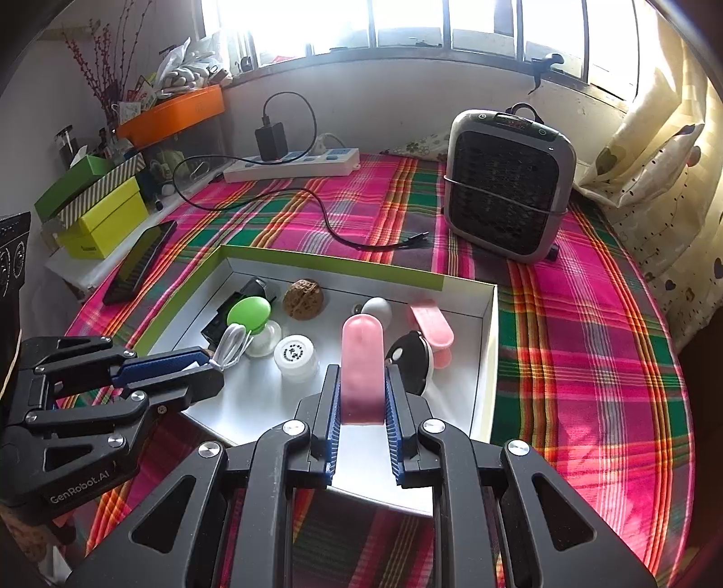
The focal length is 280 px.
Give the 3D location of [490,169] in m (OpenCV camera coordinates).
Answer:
(0.110, -0.113, 0.196)

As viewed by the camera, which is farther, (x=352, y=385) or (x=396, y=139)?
(x=396, y=139)

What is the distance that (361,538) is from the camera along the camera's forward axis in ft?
0.356

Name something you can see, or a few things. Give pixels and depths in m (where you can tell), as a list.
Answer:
- pink rounded silicone case (362, 362): 0.110 m
- grey portable heater (508, 185): 0.194 m
- black round disc (409, 357): 0.155 m
- white power strip (294, 164): 0.406 m
- white egg-shaped knob (377, 308)
- pink flat clip (431, 326): 0.168 m

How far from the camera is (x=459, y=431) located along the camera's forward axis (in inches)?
2.93

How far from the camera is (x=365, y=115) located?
0.457m

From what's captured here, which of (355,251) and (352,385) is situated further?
(355,251)

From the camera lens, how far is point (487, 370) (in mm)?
147

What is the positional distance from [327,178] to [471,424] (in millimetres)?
388

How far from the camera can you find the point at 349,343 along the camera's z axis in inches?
4.55

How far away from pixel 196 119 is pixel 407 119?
0.437 metres

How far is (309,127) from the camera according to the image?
503 millimetres

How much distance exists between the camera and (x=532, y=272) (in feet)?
0.746

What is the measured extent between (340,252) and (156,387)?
0.656ft

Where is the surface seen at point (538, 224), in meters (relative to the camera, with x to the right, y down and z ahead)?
(0.151, -0.067, 0.193)

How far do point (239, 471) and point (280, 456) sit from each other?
1.4 cm

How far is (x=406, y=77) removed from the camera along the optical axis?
1.253 ft

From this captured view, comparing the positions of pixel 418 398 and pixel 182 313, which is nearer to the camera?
pixel 418 398
